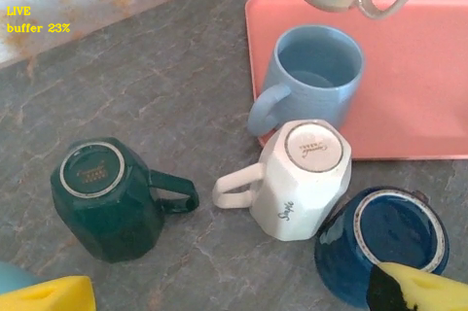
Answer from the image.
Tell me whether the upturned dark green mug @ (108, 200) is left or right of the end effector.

left

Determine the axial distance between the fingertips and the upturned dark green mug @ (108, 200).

15.7 centimeters

